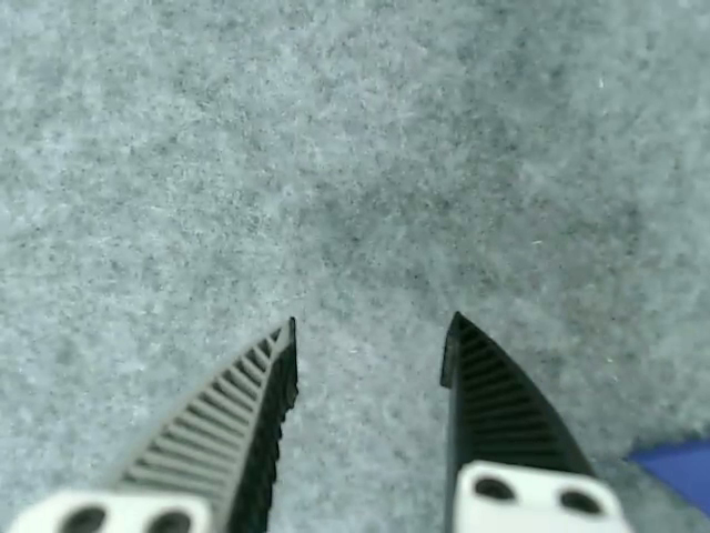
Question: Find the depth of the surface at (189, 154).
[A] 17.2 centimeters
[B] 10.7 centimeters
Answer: A

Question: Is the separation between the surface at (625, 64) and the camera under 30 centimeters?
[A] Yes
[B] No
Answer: A

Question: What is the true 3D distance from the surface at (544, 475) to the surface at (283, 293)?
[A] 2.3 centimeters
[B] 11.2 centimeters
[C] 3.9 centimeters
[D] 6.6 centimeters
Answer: B

